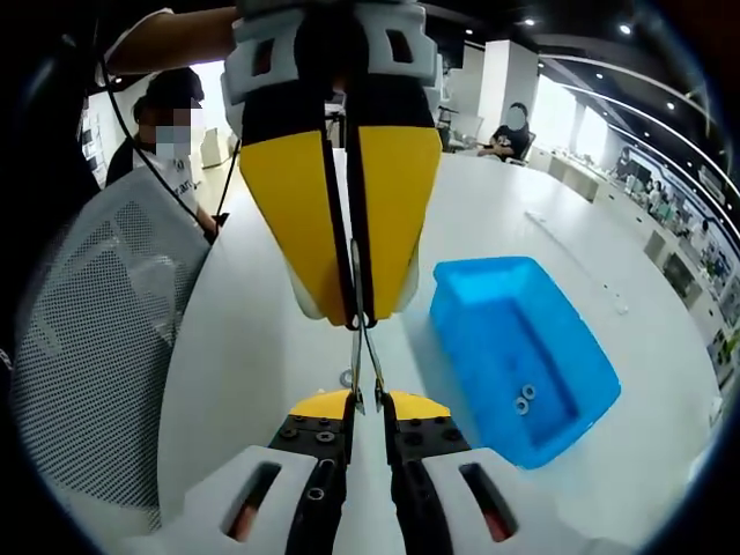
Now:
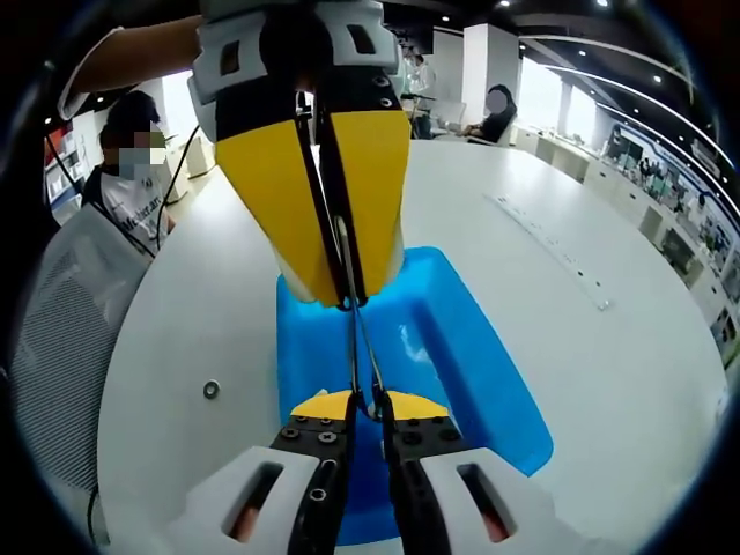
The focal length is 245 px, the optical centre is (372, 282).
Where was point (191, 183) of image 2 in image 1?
[204, 173]
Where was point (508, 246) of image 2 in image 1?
[555, 261]
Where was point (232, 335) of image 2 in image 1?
hidden
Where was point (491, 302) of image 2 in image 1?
hidden
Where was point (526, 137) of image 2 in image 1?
[540, 155]
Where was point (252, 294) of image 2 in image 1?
hidden
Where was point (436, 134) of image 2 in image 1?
[455, 147]
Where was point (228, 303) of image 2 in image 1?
hidden
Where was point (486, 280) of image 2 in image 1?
hidden
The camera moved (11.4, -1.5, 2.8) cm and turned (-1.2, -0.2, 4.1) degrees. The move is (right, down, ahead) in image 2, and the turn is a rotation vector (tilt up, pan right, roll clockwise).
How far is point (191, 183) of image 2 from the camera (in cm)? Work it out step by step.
Same point in image 1: (204, 173)
Lens distortion: too large to triangulate
Depth by eye ≈ 286.7 cm
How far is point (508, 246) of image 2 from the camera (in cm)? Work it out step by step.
Same point in image 1: (555, 261)
Lens distortion: too large to triangulate
Depth by eye ≈ 27.8 cm
